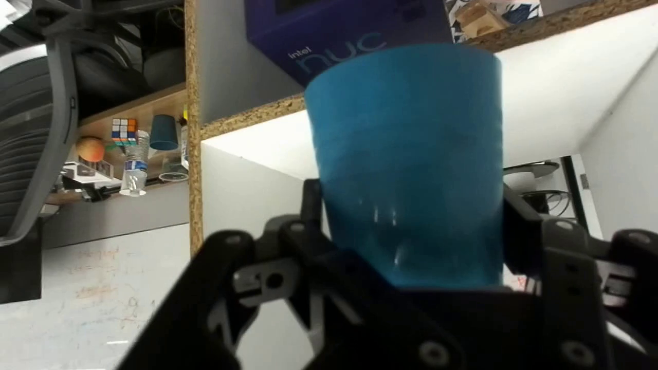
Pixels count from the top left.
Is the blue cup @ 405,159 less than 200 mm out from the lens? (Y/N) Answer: Y
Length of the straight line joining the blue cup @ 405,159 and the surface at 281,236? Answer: 48 mm
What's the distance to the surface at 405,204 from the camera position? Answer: 128 mm
